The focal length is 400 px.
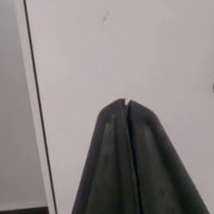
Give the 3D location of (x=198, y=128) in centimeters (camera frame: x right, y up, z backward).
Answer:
(13.1, -3.2, -57.2)

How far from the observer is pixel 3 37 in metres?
0.757

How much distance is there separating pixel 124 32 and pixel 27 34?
11.2 centimetres

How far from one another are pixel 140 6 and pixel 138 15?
0.033 feet

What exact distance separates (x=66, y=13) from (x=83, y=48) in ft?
0.155

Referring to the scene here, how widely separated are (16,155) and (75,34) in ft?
1.769

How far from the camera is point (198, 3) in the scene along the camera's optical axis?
1.520ft

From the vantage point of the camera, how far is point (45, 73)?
49.2 centimetres

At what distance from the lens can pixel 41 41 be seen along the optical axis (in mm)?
466

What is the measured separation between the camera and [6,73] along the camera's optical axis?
80.3cm

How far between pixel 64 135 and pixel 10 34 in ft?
0.961

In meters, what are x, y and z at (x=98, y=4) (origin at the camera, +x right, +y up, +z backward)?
(-0.010, 0.114, -0.450)

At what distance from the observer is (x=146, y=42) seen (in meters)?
0.483

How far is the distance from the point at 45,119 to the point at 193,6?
23.4cm

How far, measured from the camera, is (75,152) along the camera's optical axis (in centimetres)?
57.2

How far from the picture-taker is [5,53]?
0.776 m

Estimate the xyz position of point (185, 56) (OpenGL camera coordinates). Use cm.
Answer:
(9.7, 6.2, -50.2)

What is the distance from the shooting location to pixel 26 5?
1.443ft
